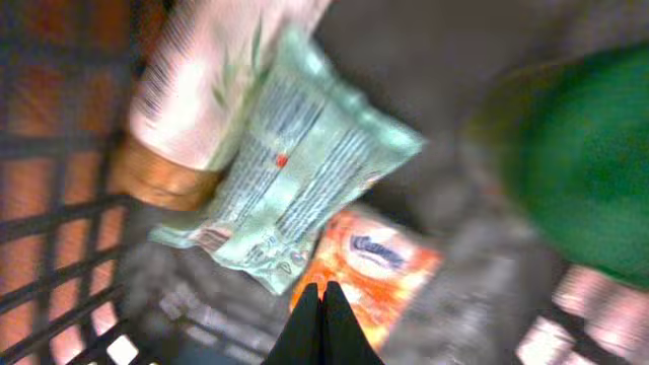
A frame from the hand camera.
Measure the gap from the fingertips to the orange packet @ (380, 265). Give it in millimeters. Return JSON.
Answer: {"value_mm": 78}
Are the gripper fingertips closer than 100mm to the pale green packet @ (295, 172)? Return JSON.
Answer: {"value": true}
